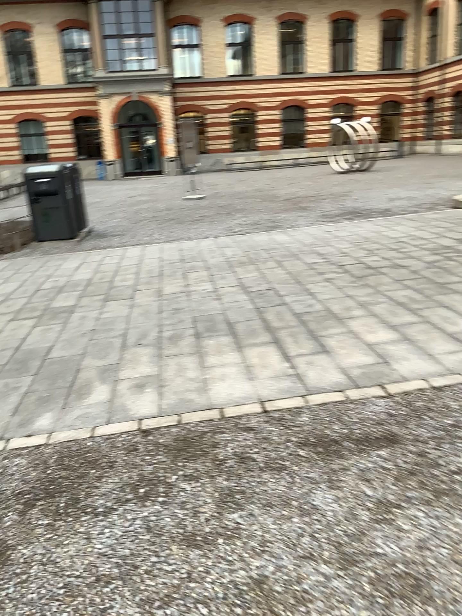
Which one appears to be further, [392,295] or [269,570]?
[392,295]

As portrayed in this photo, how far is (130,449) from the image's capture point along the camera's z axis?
2.66 m

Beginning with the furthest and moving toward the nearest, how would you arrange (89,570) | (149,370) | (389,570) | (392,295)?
(392,295), (149,370), (89,570), (389,570)

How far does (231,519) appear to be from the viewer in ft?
6.83

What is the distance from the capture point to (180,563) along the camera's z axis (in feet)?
6.18

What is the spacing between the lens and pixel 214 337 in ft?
13.4

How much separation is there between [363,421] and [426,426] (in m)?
0.31

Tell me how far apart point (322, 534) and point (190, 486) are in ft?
2.14

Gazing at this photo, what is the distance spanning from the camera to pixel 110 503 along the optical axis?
2260mm

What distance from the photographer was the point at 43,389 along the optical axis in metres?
3.44

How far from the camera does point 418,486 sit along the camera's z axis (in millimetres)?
2188

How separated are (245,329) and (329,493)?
2.10m

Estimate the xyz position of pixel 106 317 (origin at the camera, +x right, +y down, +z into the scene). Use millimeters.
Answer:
(-1167, 154, 4801)

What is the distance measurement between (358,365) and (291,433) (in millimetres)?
890

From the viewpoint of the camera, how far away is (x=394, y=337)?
3.76 m

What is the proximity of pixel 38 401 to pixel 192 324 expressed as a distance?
4.97ft

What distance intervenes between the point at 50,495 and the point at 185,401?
97cm

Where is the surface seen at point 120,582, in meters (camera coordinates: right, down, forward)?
(-0.39, 1.01, 1.83)

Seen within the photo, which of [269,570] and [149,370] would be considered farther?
[149,370]

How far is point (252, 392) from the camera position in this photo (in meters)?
3.14

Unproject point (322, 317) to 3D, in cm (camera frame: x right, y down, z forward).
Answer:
(78, 14, 429)

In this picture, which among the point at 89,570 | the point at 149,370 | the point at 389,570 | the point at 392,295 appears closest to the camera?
the point at 389,570
